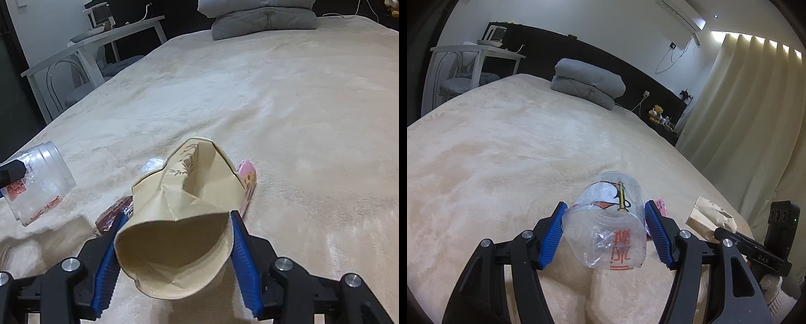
<question>Am I right that the point at x=104, y=137 is closer to the camera than the bed located at x=318, y=133, or not? (Y/N)</question>
<answer>N</answer>
<question>Compute the depth of the open paper bag located at x=183, y=224 in camera coordinates. (Unit: m)</question>
<answer>0.101 m</answer>
<question>dist the open paper bag located at x=183, y=224 to the bed located at x=318, y=133? (Unit: m)</question>
<answer>0.279 m</answer>
<question>Which one's nearer, the point at x=317, y=61 or the point at x=281, y=46?</question>
<answer>the point at x=317, y=61</answer>
